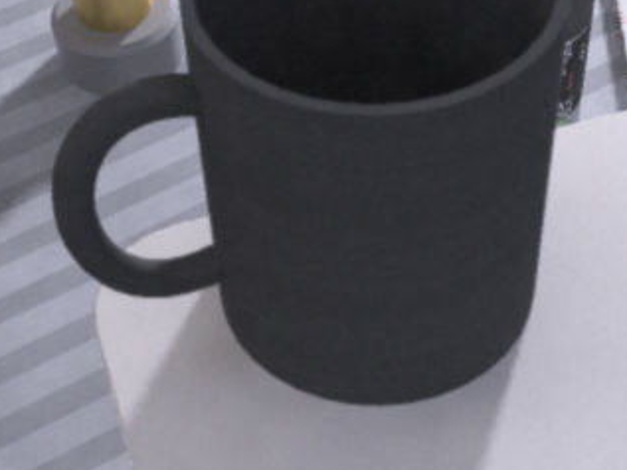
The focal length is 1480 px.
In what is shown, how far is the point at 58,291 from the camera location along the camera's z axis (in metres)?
0.710

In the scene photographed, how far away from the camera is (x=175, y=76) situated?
32.5cm

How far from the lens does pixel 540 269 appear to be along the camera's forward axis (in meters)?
0.398

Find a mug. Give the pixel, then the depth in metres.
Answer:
(341, 194), 0.313 metres

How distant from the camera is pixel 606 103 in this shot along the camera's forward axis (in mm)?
781

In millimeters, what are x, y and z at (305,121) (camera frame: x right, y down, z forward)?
(-2, -23, 300)

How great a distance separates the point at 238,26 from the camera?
362mm

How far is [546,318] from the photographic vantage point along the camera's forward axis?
38.7 centimetres

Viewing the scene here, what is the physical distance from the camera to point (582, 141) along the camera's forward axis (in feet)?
1.410

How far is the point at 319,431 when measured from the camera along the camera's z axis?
366 mm
